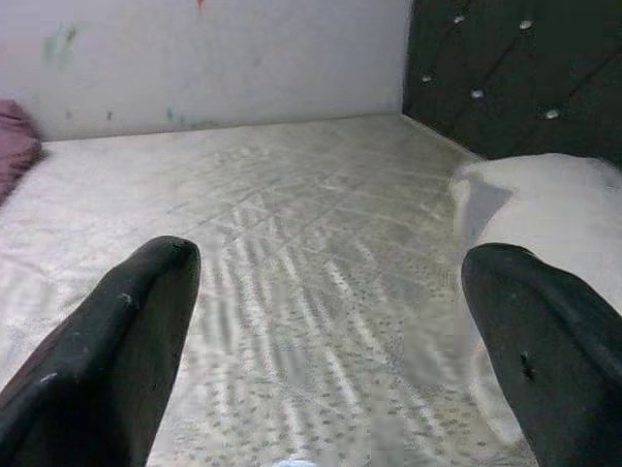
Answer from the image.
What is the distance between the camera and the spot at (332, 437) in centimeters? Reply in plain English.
The camera is 46.1 cm from the spot at (332, 437).
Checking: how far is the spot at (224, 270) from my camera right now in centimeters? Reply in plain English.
72.7 cm.
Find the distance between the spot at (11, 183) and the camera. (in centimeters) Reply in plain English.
It's about 100.7 cm away.
